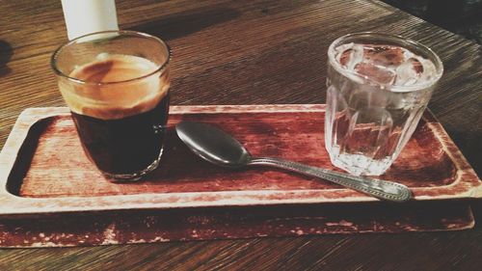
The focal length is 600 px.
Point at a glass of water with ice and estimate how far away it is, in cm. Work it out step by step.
Pixel: (375, 98)
Endpoints: (350, 173), (396, 36)
Span in pixels = sqrt((396 - 350)^2 + (173 - 36)^2) = 145 px
Actual span: about 8.1 cm
Distance from the camera = focal length * actual span / span in pixels = 600 * 8.1 / 145 = 33.5 cm
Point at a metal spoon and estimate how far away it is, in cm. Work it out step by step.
Pixel: (241, 158)
Endpoints: (177, 135), (411, 197)
Span in pixels = sqrt((411 - 177)^2 + (197 - 135)^2) = 242 px
Actual span: about 13.4 cm
Distance from the camera = focal length * actual span / span in pixels = 600 * 13.4 / 242 = 33.2 cm
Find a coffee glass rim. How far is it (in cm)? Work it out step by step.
Pixel: (107, 33)
Endpoints: (50, 62), (171, 51)
Span in pixels = sqrt((171 - 50)^2 + (62 - 51)^2) = 121 px
Actual span: about 6.2 cm
Distance from the camera = focal length * actual span / span in pixels = 600 * 6.2 / 121 = 30.7 cm
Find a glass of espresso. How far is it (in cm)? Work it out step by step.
Pixel: (117, 98)
Endpoints: (101, 33), (136, 179)
Span in pixels = sqrt((136 - 101)^2 + (179 - 33)^2) = 150 px
Actual span: about 7.9 cm
Distance from the camera = focal length * actual span / span in pixels = 600 * 7.9 / 150 = 31.6 cm
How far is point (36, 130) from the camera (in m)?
0.351
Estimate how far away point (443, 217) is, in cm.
31.0
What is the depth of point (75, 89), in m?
0.296
